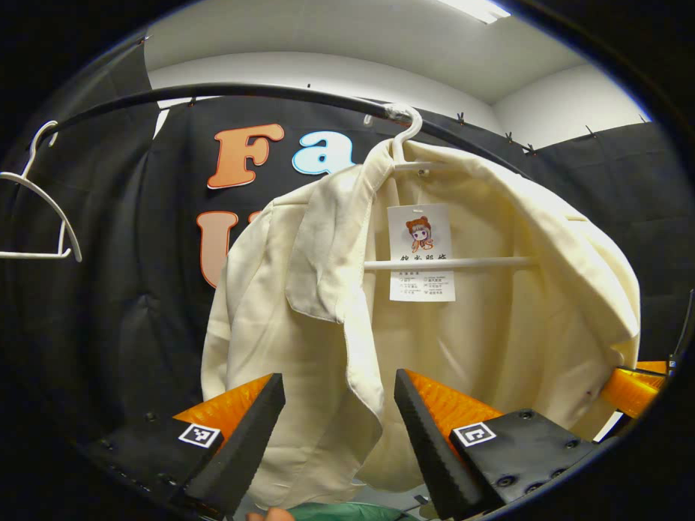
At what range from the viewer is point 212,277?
0.700m

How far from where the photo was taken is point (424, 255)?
182 mm

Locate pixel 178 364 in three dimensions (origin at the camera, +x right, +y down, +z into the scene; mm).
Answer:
(-630, 440, 651)

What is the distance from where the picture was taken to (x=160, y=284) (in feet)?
2.151

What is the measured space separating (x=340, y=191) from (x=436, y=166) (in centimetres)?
8.5

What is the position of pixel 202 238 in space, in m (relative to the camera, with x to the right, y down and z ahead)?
(-0.486, -0.089, 0.694)

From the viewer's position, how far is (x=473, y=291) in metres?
0.166

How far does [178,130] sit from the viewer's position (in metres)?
0.676

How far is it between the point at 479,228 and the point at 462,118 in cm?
114.2

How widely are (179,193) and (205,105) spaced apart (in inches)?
20.12

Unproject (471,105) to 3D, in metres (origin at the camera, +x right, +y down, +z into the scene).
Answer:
(0.665, -0.938, 0.881)

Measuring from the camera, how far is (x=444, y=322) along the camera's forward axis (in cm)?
17.2

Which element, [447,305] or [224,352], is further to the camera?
[224,352]

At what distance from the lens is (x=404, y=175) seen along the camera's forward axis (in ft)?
0.619

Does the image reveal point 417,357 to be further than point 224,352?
No

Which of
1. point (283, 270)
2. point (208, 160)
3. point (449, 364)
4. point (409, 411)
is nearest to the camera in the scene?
point (409, 411)

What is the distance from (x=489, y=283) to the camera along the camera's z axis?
16.1 cm

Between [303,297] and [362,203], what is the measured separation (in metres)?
0.091

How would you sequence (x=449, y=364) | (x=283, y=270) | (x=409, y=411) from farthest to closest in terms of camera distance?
(x=283, y=270), (x=449, y=364), (x=409, y=411)

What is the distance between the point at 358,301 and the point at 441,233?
0.294 feet

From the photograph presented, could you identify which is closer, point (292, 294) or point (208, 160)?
point (292, 294)

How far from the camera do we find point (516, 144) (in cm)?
86.3

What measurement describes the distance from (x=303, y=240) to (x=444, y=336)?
0.144 m
